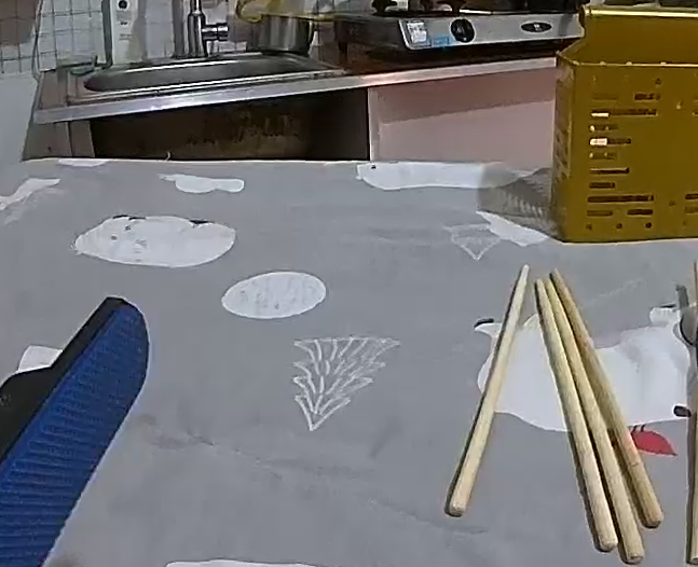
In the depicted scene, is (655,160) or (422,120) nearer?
(655,160)

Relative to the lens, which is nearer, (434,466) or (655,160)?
(434,466)

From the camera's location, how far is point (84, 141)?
1.100 metres

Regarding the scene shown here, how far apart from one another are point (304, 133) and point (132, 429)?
1.077 meters

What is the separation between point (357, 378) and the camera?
0.321 m

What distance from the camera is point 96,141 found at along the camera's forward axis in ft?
3.858

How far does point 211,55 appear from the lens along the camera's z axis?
59.13 inches

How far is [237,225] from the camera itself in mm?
504

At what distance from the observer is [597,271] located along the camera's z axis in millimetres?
410

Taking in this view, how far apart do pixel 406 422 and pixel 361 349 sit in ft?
0.213

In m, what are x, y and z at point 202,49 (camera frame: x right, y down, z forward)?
(-0.359, -0.543, 1.493)

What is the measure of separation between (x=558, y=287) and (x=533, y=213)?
130 millimetres

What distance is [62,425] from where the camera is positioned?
0.089m

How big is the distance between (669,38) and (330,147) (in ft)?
3.110

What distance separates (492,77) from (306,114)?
418 mm

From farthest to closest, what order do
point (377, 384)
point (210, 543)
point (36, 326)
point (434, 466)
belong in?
point (36, 326) > point (377, 384) > point (434, 466) > point (210, 543)

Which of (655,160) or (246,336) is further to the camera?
(655,160)

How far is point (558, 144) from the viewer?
0.478 meters

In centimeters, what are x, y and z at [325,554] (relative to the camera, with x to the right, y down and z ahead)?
(-1.0, 9.6, 22.1)

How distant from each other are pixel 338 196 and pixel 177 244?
0.485 ft

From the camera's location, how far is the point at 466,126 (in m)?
1.388

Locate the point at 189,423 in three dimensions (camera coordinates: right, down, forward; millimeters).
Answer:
(-71, 65, 290)

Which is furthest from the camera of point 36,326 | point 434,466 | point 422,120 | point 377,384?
point 422,120
